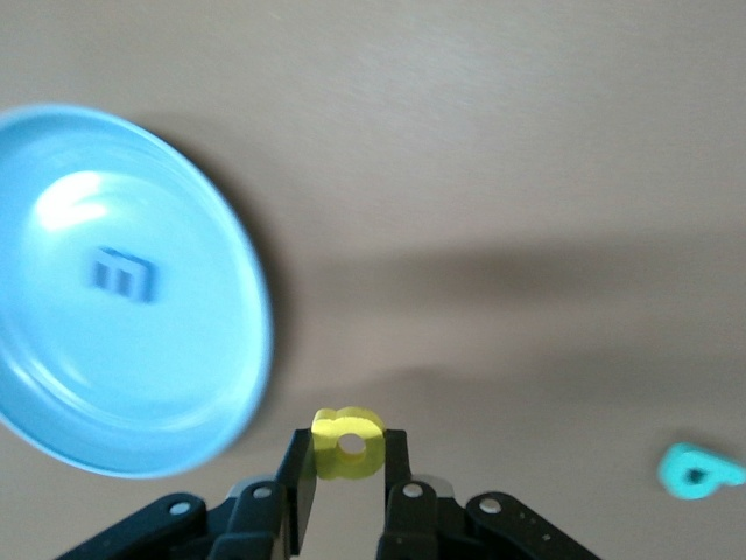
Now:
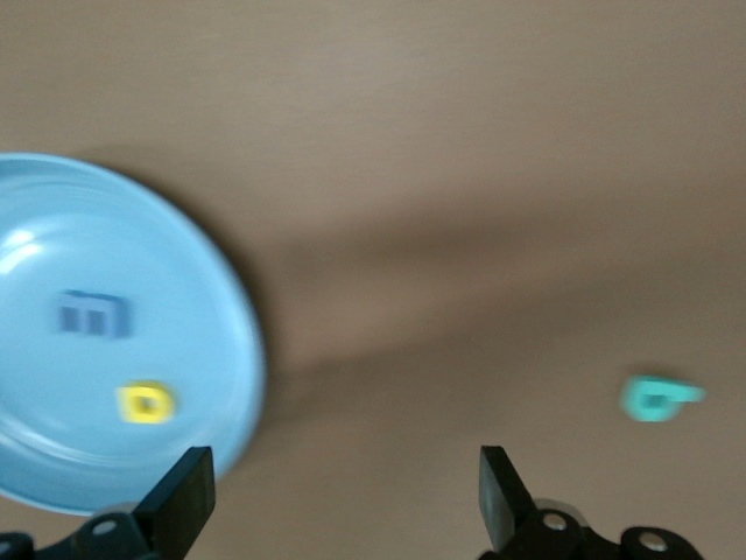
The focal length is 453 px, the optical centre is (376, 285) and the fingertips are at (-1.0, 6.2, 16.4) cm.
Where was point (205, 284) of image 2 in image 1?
[231, 265]
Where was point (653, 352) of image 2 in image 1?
[702, 421]
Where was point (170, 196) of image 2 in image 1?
[214, 175]
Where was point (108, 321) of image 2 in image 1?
[136, 284]
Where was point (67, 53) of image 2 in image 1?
[140, 14]
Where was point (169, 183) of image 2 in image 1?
[215, 160]
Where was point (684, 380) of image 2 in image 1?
[732, 458]
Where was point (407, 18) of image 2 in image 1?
[474, 16]
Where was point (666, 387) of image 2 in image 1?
[709, 463]
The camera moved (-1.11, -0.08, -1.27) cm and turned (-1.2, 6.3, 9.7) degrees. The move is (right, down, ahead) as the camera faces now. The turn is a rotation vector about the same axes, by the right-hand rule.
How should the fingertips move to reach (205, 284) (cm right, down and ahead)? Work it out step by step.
Match in image 1: (231, 265)
Lens distortion: small
Corrected for the turn = (231, 265) rotated by (1.2, -6.3, -9.7) degrees = (172, 285)
Shift in x = 172 - 205 = -33 px
Pixels from centre = 172 - 376 = -204 px
Depth = (focal length * move right - pixels from centre * move ahead) / shift = (453 * (-1.11) - (-204) * (-1.27)) / (-33) = (-502.83 - 259.08) / (-33) = -761.91 / (-33) = 23.1 cm
Right of the camera = (x - centre x) * depth / focal length = (205 - 376) * 23.1 / 453 = -8.7 cm
Down from the camera = (y - centre y) * depth / focal length = (284 - 285) * 23.1 / 453 = -0.1 cm
Offset = (right, down, depth) - fingertips = (-8.7, -0.1, 23.1) - (-1.0, 6.2, 16.4) = (-7.7, -6.3, 6.7) cm
Would closing now pinch that exact spot? no
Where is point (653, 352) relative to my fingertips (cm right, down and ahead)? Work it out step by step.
Match in image 1: (702, 421)
Lens distortion: small
Corrected for the turn = (702, 421) rotated by (1.2, -6.3, -9.7) degrees = (646, 353)
Shift in x = 646 - 653 = -7 px, too small to triangulate
Depth by eye ≈ 25.0 cm
Right of the camera ≈ 15.4 cm
Down from the camera ≈ 3.8 cm
Offset = (right, down, depth) - fingertips = (15.4, 3.8, 25.0) - (-1.0, 6.2, 16.4) = (16.4, -2.4, 8.6) cm
Would closing now pinch that exact spot? no
